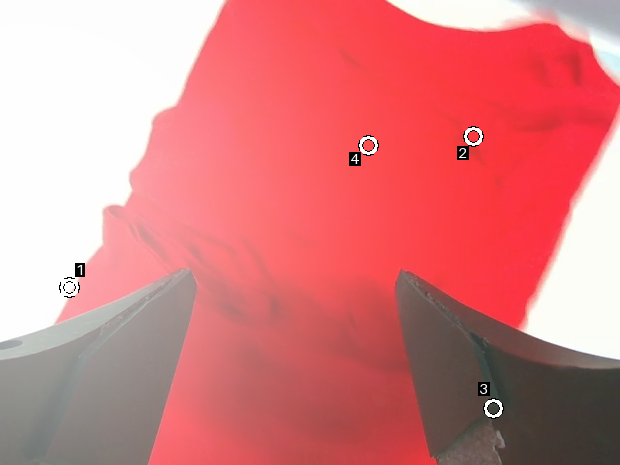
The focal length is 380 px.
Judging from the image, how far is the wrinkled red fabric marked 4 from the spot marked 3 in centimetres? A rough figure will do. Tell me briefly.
About 18 centimeters, straight-line.
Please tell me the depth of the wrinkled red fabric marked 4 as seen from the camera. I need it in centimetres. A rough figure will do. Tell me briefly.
Roughly 23 centimeters from the viewpoint.
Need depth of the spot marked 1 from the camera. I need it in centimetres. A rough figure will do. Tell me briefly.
Roughly 24 centimeters.
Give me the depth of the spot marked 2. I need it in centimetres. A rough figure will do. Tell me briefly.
The camera is 23 centimeters from the spot marked 2.
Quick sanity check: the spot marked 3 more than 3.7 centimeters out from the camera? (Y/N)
Y.
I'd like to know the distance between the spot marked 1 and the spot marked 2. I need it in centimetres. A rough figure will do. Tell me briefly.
Around 27 centimeters.
